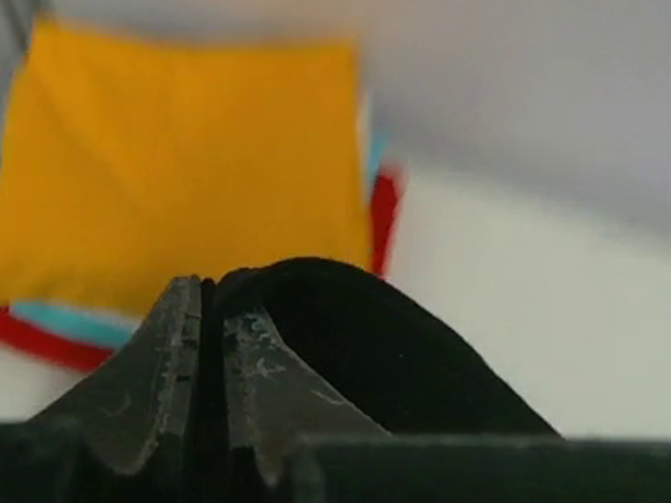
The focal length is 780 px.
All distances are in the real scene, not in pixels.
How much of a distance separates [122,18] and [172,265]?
0.229 metres

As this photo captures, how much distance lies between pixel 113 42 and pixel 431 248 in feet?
0.894

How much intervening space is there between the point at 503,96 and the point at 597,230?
5.48 inches

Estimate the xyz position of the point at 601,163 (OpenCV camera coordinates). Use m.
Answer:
(0.175, -0.060, 0.546)

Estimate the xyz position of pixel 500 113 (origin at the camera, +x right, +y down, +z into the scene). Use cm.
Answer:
(10.8, -9.3, 53.6)

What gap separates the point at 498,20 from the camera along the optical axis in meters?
0.465

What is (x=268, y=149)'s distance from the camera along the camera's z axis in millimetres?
511

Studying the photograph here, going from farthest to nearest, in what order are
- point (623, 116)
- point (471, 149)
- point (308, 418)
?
point (471, 149), point (623, 116), point (308, 418)

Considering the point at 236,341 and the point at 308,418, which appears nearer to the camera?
the point at 308,418

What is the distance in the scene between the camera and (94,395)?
0.086 metres

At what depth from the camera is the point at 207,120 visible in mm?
518

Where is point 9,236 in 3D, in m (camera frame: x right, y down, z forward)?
(-0.193, -0.009, 0.440)

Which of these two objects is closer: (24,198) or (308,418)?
(308,418)

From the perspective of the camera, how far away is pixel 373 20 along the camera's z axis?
498 millimetres

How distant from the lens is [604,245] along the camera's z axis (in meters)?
0.593

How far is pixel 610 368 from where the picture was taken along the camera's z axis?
550 mm

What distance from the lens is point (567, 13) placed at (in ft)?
1.465

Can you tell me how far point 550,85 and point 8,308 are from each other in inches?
15.18

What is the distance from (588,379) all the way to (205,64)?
1.095ft

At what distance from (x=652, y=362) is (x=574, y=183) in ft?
0.424

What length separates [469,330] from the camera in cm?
55.5

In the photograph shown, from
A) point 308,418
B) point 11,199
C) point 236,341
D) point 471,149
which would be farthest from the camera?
point 471,149

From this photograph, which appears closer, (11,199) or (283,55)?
(11,199)
